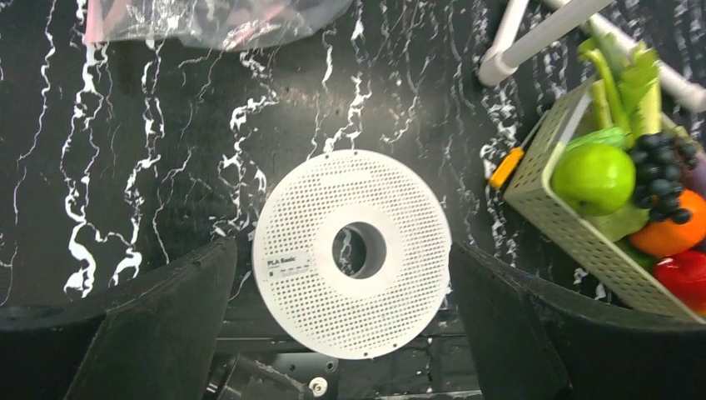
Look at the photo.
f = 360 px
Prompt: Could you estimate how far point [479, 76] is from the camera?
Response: About 48.5 cm.

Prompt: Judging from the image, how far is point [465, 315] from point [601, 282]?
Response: Best guess: 48.9 cm.

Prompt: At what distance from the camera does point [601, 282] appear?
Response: Estimated at 49.8 cm.

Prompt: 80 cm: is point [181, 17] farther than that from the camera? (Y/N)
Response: N

